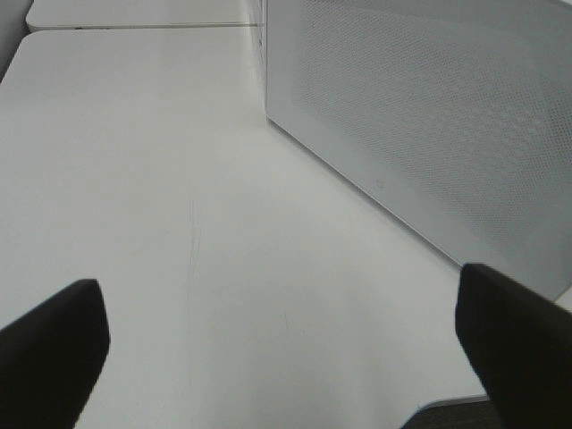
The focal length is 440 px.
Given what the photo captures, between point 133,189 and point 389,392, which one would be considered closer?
point 389,392

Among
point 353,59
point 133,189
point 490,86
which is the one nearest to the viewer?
point 490,86

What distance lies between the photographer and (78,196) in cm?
45.0

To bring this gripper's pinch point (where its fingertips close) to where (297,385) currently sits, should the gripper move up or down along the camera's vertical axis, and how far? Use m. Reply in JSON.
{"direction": "down", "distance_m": 0.113}

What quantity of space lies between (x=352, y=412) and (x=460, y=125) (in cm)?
22.6

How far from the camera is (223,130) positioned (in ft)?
1.724

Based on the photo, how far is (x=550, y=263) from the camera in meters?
0.323

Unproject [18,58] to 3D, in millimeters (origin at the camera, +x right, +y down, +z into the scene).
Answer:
(-360, -185, 602)

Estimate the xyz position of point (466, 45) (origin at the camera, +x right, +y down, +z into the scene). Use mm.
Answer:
(119, -99, 293)

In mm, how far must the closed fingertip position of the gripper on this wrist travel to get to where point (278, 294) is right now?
272

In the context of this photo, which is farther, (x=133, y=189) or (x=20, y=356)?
(x=133, y=189)

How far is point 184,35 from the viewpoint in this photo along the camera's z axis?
65.7 cm

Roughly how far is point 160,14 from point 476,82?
0.548 m

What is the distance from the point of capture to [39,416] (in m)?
0.090

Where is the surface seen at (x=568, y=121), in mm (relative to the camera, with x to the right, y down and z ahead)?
(169, -44, 264)

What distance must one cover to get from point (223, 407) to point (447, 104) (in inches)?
10.87

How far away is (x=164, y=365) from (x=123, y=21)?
53.7 cm

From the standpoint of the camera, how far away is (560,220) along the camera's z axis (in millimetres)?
299

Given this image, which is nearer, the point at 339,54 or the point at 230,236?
the point at 339,54

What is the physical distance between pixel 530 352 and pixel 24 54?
27.28 inches

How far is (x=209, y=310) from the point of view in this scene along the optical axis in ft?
1.228

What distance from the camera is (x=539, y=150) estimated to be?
288 millimetres

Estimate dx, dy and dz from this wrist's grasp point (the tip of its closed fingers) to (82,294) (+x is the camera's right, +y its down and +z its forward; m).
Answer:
(-0.049, -0.008, -0.013)

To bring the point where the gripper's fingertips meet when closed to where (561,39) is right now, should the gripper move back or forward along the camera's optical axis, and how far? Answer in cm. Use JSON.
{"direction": "forward", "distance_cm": 12.5}

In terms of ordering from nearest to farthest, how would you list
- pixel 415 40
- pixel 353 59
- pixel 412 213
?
1. pixel 415 40
2. pixel 353 59
3. pixel 412 213

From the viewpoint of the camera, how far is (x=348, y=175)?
469 mm
